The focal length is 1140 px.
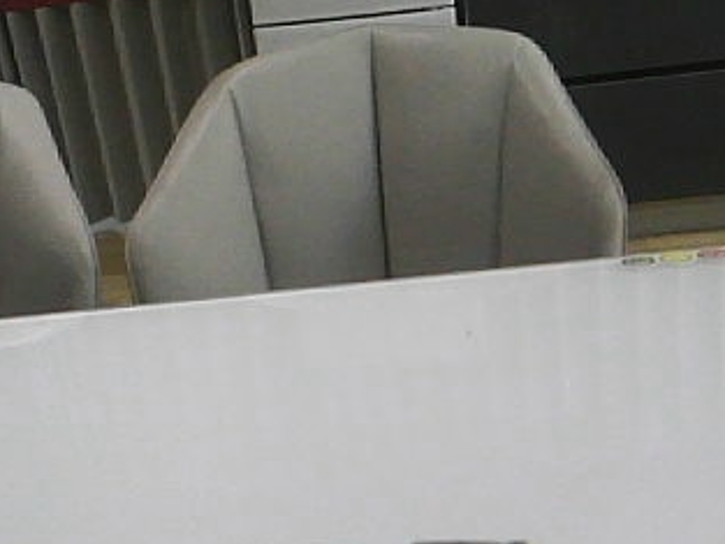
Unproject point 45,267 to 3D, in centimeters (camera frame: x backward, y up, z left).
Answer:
(-111.5, 0.4, 30.9)

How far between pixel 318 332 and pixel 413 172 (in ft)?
1.30

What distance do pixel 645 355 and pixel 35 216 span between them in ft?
2.14

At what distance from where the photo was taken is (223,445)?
64.7cm

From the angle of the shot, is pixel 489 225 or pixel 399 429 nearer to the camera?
pixel 399 429

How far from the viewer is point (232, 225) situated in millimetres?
1156

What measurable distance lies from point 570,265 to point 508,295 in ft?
0.24

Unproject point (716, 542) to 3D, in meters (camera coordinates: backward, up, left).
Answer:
(-0.497, -0.119, -0.155)

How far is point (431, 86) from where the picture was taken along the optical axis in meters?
1.16

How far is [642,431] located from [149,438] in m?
0.28

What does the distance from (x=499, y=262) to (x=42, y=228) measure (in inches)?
17.66

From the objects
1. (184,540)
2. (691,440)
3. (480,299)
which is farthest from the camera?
(480,299)

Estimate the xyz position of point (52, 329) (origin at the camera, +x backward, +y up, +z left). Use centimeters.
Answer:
(-88.7, -4.5, 24.1)

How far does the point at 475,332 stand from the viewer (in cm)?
77.4

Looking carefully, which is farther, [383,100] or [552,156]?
[383,100]

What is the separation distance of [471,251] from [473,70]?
17.9 cm

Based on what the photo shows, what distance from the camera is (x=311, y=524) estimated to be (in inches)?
21.59

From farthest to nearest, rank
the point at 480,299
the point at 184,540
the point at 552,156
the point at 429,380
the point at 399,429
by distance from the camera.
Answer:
1. the point at 552,156
2. the point at 480,299
3. the point at 429,380
4. the point at 399,429
5. the point at 184,540

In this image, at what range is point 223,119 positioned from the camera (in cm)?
116.4

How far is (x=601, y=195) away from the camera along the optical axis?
1.03 m

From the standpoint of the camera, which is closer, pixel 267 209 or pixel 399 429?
pixel 399 429

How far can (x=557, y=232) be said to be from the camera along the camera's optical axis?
1.07 metres

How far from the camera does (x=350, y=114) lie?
46.79 inches
